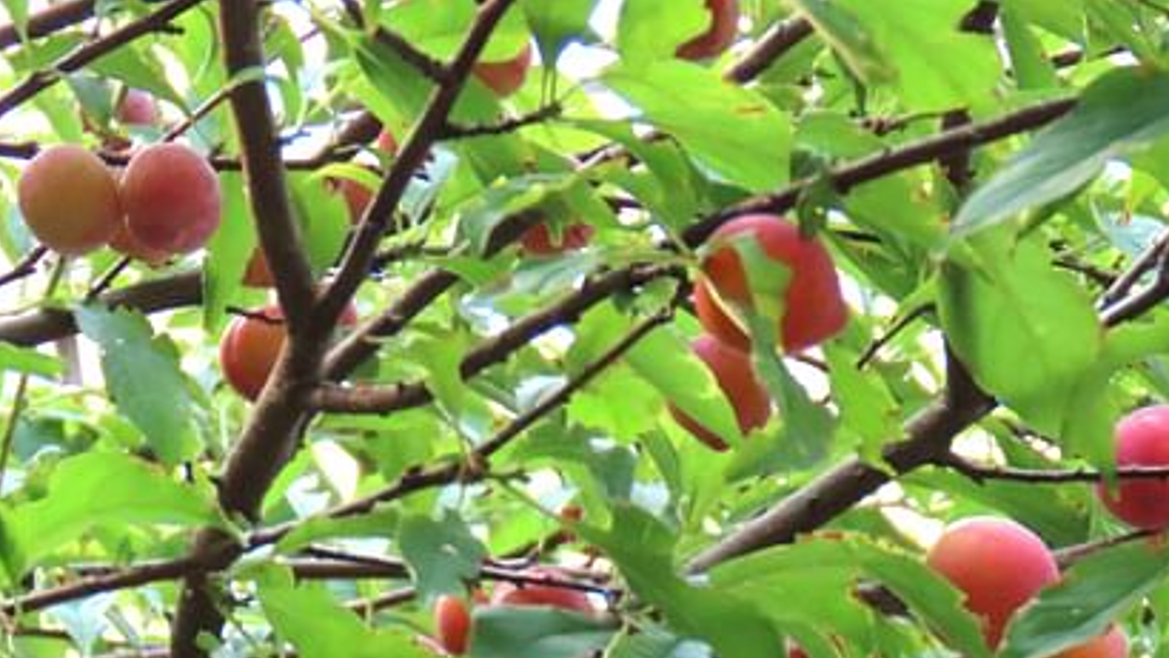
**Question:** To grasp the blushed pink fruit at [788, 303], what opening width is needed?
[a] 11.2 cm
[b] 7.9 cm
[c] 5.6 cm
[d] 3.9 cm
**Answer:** d

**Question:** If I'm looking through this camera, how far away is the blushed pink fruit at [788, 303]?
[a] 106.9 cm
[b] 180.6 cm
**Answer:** a

